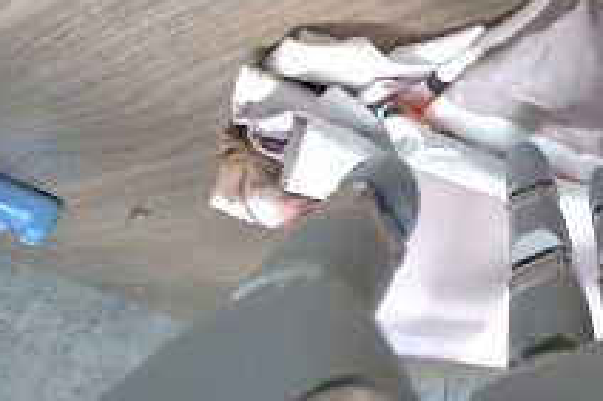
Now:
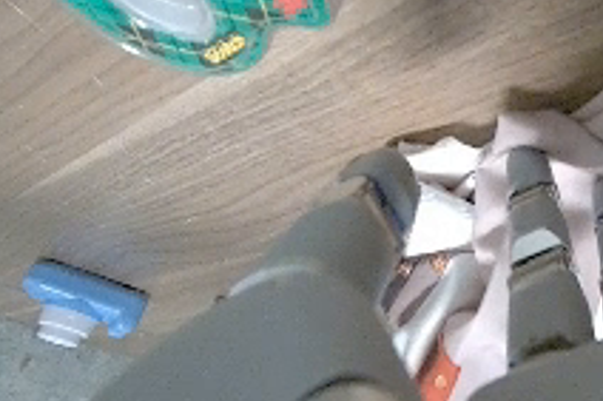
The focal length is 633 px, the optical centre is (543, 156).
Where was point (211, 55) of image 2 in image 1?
out of view
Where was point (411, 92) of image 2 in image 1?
out of view
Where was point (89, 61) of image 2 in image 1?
out of view
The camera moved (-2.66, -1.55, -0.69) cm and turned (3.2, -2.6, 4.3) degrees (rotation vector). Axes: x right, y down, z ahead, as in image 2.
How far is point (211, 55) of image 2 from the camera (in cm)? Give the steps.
Same point in image 1: out of view, so can't triangulate
Depth by eye: about 17.5 cm
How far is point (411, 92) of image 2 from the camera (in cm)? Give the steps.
Same point in image 1: out of view, so can't triangulate
Depth by eye: about 21.6 cm
